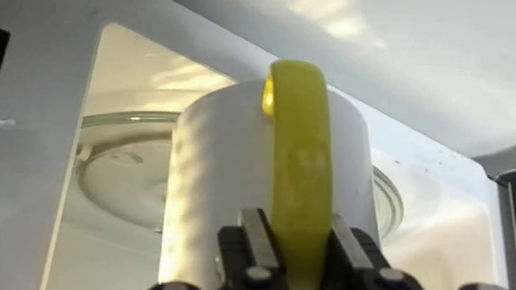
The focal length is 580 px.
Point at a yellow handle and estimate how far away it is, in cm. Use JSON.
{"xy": [296, 89], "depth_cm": 17.0}
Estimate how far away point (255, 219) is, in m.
0.161
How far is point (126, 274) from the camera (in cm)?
51.4
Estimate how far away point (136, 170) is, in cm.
37.7
